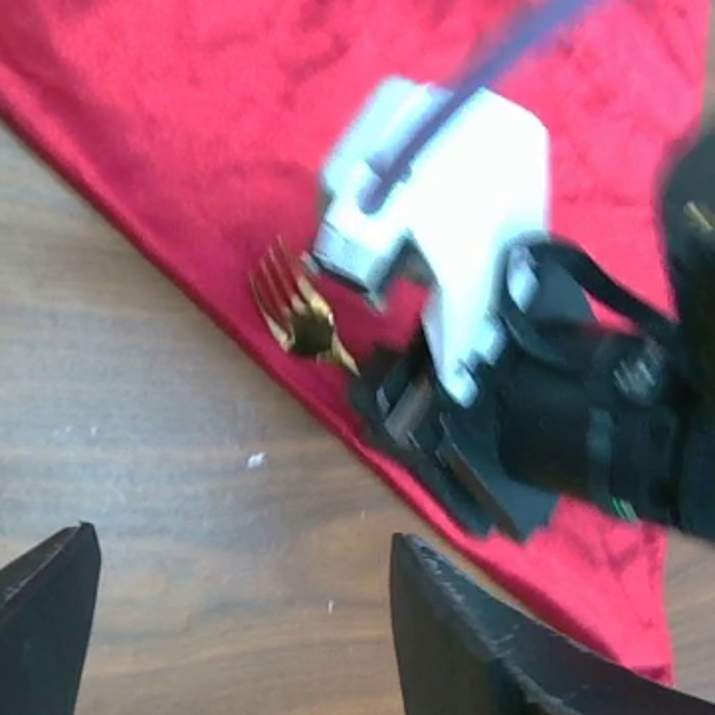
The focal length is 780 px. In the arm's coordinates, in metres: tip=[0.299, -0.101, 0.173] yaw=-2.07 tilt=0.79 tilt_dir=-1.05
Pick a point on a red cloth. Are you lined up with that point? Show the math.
Red cloth: at (185, 74)
Spot straight below the gripper: (50, 409)
Offset right in the image: about 0.053 m
Offset up in the image: about 0.124 m
Image right, in the arm's axes = (cos(yaw), sin(yaw)) = (cos(-2.07), sin(-2.07)) = (-0.479, -0.878)
Image up, in the arm's axes = (-sin(yaw), cos(yaw)) = (0.878, -0.479)
Move = offset right * image right + offset up * image up = 0.053 * (-0.479, -0.878) + 0.124 * (0.878, -0.479) = (0.083, -0.106) m
Goal = tip + move = (0.299, -0.101) + (0.083, -0.106) = (0.382, -0.207) m
Distance to move = sqrt(0.083^2 + (-0.106)^2) = 0.135 m
Lined up (within 0.02 m)? 0.135 >= 0.02, so no
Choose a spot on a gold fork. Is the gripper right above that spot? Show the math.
Gold fork: at (296, 311)
Spot straight below the gripper: (50, 409)
Offset right in the image: about 0.102 m
Offset up in the image: about 0.034 m
Image right, in the arm's axes = (cos(yaw), sin(yaw)) = (cos(-2.07), sin(-2.07)) = (-0.479, -0.878)
Image up, in the arm's axes = (-sin(yaw), cos(yaw)) = (0.878, -0.479)
Move = offset right * image right + offset up * image up = 0.102 * (-0.479, -0.878) + 0.034 * (0.878, -0.479) = (-0.019, -0.106) m
Goal = tip + move = (0.299, -0.101) + (-0.019, -0.106) = (0.280, -0.207) m
Distance to move = sqrt((-0.019)^2 + (-0.106)^2) = 0.108 m
Lined up (within 0.02 m)? 0.108 >= 0.02, so no
